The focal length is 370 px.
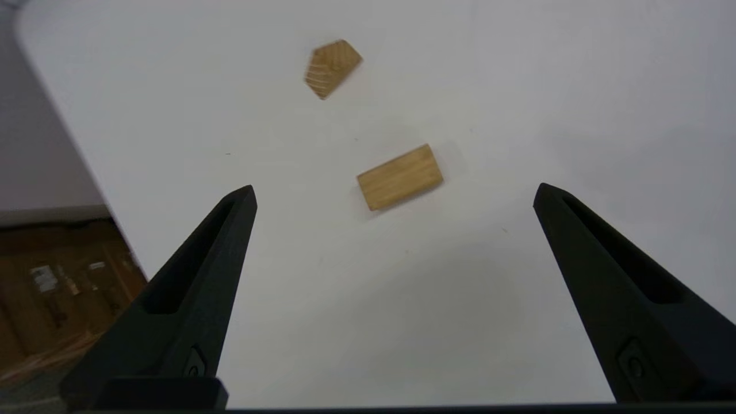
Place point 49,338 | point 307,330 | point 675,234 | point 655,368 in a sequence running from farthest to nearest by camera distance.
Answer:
point 49,338 > point 307,330 > point 675,234 > point 655,368

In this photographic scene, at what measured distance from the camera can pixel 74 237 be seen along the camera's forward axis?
3.273 ft

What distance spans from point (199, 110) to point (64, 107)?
0.155 metres

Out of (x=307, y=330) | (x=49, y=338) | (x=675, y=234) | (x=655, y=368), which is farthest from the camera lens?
(x=49, y=338)

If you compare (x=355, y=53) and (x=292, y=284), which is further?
(x=292, y=284)

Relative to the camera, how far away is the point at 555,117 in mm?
284

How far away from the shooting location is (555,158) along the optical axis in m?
0.285

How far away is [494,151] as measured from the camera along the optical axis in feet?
0.964

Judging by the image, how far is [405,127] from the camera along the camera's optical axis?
12.06 inches

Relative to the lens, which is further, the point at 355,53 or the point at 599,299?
the point at 355,53

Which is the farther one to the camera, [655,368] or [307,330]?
[307,330]

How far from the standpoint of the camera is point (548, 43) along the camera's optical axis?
0.926 ft

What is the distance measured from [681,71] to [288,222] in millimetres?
325

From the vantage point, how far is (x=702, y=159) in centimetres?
26.6

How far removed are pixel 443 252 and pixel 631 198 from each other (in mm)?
146

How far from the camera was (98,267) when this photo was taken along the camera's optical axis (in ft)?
3.343

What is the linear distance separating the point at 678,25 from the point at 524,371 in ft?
0.929

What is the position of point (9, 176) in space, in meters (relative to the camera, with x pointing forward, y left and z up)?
(0.614, 0.608, 0.060)

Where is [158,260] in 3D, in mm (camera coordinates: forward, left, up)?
(358, 209, -47)

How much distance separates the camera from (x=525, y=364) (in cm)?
29.7

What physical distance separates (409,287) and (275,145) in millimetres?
171

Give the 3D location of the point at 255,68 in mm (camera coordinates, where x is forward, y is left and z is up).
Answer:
(329, 106, 128)

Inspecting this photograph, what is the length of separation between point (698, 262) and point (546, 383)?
0.473 feet
